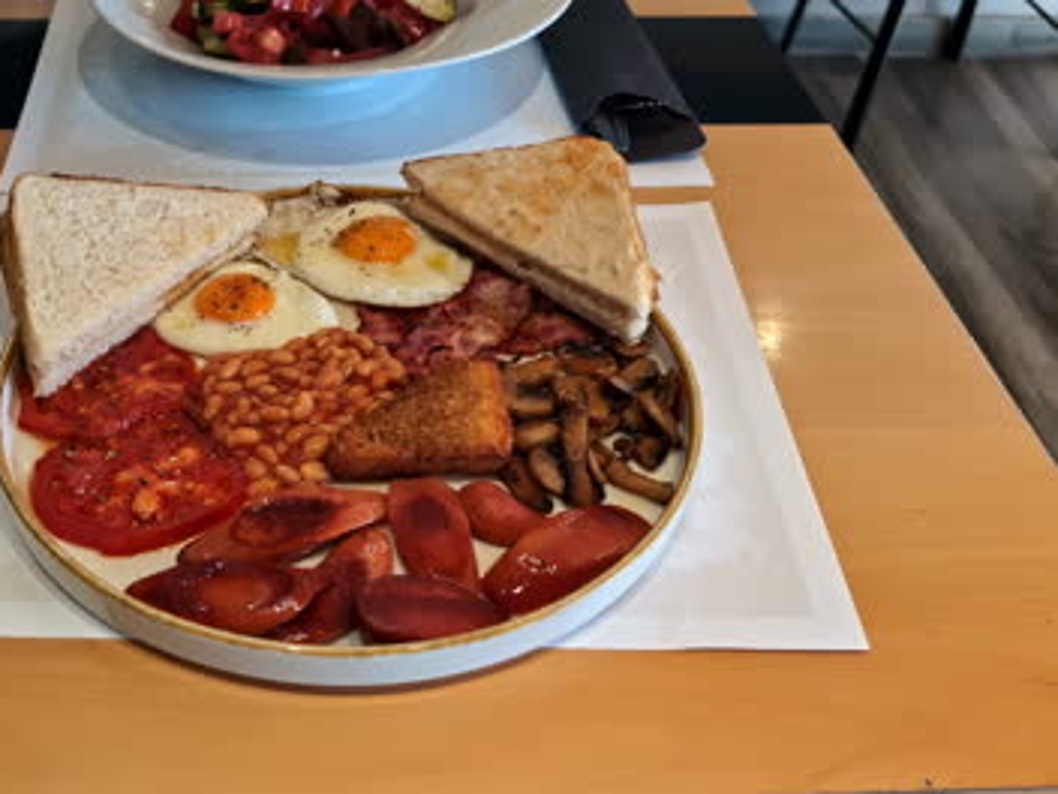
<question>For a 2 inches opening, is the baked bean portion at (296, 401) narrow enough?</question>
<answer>no</answer>
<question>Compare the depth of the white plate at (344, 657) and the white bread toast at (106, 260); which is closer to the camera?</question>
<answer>That's the white plate.</answer>
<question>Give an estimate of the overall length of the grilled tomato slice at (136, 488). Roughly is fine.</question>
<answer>Probably 3 inches.</answer>
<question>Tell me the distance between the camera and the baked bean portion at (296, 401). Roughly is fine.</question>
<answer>It's roughly 31 inches from the lens.</answer>
